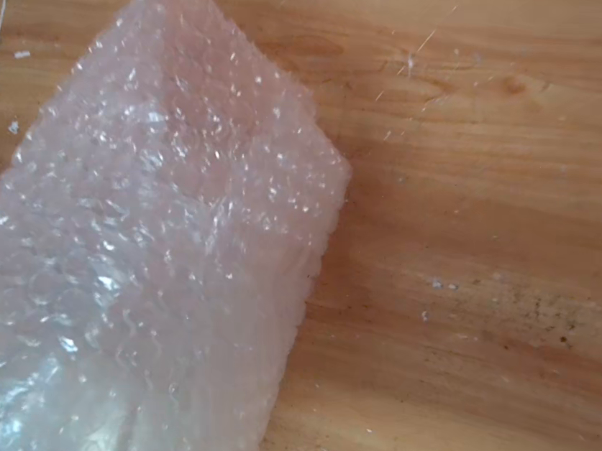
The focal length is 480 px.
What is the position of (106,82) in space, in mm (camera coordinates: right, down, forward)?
(-63, -42, 145)

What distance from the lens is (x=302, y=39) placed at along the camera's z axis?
10.05 inches

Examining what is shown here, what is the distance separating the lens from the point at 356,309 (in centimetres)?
22.3

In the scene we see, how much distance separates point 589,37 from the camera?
0.253m

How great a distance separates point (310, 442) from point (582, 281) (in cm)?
13.0

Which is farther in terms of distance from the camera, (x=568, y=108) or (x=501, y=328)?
(x=568, y=108)

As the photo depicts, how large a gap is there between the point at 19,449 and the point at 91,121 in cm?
9.2

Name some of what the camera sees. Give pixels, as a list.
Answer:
- wrap (127,277)

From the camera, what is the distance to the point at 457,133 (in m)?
0.242

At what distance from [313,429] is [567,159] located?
0.519 ft

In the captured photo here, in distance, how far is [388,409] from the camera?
214mm

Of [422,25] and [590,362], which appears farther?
[422,25]

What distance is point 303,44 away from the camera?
10.02 inches

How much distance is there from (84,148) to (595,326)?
0.690 feet

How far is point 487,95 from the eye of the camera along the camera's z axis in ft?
0.809

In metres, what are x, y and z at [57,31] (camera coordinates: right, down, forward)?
(-0.143, -0.106, 0.260)

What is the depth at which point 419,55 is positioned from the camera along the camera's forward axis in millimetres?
252
